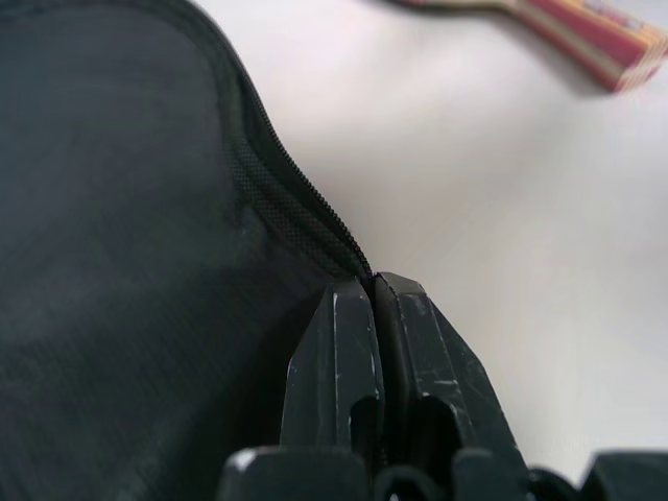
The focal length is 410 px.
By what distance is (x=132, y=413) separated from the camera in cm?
9.3

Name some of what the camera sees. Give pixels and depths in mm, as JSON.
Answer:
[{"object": "case", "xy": [137, 262], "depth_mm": 117}]

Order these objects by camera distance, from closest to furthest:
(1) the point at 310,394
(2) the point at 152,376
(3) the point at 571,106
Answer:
(1) the point at 310,394 < (2) the point at 152,376 < (3) the point at 571,106

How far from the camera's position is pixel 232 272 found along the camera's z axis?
0.111 metres

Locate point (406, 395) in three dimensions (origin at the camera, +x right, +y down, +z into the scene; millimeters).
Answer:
(11, 21, 61)

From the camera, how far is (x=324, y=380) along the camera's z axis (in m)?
0.062

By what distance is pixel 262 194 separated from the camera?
0.388ft

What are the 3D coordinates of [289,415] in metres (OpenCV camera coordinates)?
(-0.007, 0.024, 0.061)

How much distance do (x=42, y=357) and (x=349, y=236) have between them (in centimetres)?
8.3

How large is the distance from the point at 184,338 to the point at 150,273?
0.024 meters

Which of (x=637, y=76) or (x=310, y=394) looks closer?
(x=310, y=394)

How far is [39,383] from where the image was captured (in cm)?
9.9

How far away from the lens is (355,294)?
7.8cm

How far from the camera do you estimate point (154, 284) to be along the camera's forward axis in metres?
0.112

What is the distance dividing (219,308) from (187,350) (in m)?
0.013

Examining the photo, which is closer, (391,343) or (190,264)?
(391,343)

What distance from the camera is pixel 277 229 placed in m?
0.114

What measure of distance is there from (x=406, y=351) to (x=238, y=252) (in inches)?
2.48
